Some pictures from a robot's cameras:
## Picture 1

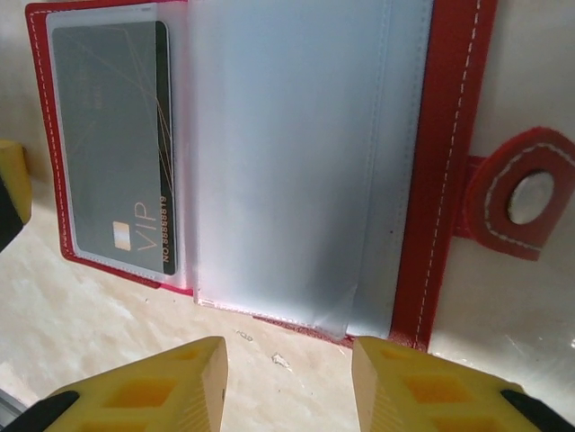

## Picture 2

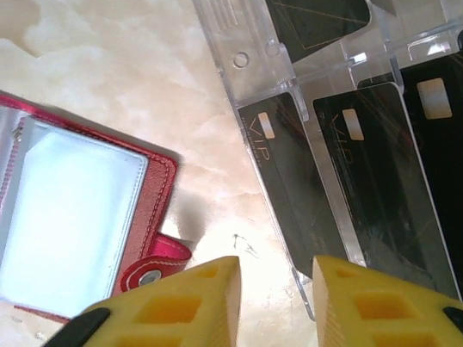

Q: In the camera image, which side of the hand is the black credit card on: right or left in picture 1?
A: left
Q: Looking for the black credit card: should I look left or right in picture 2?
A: right
